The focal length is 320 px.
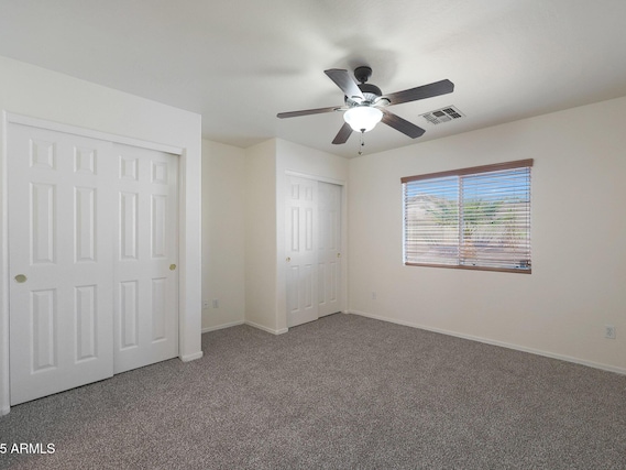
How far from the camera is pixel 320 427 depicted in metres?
2.10

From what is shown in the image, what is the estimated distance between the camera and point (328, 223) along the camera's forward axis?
4912mm

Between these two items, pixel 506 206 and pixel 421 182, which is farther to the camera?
pixel 421 182

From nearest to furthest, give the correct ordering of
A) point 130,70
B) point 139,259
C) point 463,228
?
point 130,70
point 139,259
point 463,228

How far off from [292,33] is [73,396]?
10.2 ft

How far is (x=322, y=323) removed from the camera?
14.9 ft

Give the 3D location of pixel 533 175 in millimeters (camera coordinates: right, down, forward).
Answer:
(2340, -632, 3285)

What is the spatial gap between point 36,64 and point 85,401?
2528 mm

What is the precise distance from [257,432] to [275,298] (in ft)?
6.83

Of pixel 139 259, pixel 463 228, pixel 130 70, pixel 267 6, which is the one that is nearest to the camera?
pixel 267 6

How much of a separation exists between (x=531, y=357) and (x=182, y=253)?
3718 millimetres

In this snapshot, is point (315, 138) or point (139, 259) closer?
point (139, 259)

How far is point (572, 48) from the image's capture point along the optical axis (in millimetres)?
2056

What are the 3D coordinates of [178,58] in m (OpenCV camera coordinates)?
(-0.95, -1.26, 2.34)

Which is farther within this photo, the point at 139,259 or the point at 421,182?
the point at 421,182

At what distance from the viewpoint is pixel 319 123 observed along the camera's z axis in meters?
3.51

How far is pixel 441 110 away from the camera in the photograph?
3109 millimetres

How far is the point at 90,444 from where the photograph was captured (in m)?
2.00

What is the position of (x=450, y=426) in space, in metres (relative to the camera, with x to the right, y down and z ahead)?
(0.91, 1.26, 2.07)

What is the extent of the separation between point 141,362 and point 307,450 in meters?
2.01

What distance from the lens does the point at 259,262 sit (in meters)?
4.34

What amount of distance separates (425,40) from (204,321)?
387 centimetres

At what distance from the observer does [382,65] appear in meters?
2.33
